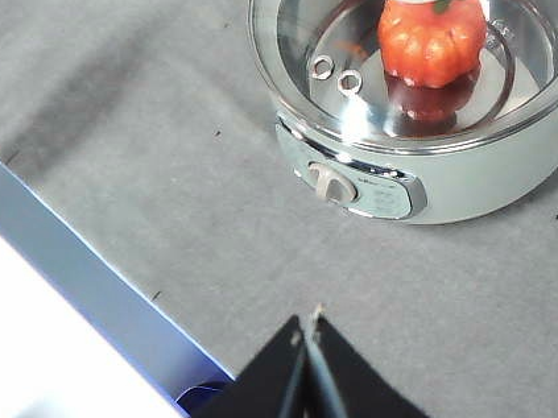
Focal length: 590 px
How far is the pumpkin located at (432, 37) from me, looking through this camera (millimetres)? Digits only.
415

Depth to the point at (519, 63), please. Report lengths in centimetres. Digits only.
47.9

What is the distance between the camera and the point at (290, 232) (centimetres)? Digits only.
49.9

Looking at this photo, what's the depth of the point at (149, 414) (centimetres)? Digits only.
50.5

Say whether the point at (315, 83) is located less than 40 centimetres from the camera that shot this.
no

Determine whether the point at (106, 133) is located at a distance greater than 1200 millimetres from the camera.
no

